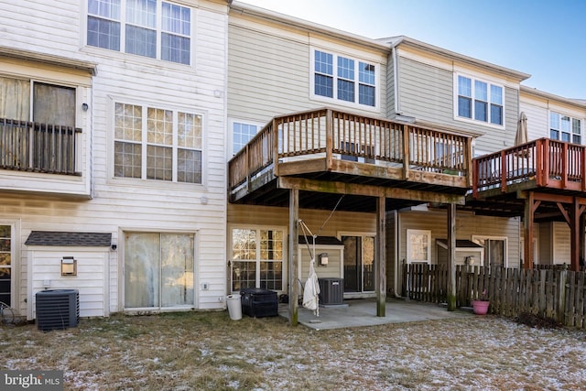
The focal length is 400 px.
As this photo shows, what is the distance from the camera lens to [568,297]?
826 centimetres

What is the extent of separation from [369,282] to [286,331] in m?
5.96

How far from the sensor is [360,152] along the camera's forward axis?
786cm

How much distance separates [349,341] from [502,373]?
7.77 feet

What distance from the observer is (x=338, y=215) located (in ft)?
40.3

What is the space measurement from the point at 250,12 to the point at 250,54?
1088 mm

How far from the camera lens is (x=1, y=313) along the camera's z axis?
7.95m

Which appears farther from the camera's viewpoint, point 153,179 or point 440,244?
point 440,244

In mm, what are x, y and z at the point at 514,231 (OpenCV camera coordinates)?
(8462, 1367, 15453)

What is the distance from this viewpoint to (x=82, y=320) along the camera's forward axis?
8.02 metres

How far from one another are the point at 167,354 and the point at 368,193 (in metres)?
5.09

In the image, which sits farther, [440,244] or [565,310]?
[440,244]

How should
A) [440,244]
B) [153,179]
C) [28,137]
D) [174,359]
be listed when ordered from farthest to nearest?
1. [440,244]
2. [153,179]
3. [28,137]
4. [174,359]

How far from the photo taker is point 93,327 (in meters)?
7.52

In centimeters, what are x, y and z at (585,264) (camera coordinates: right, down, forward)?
(1059, 249, 1462)

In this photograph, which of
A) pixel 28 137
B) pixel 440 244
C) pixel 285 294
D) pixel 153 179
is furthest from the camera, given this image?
pixel 440 244

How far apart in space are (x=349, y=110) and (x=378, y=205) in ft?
14.6

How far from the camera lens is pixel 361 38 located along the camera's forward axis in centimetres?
1239

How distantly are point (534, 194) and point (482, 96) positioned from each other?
547 cm

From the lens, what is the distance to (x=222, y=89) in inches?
404

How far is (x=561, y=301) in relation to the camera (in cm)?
829

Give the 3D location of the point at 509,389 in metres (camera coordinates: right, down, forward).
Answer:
(2.52, 2.26, 4.71)
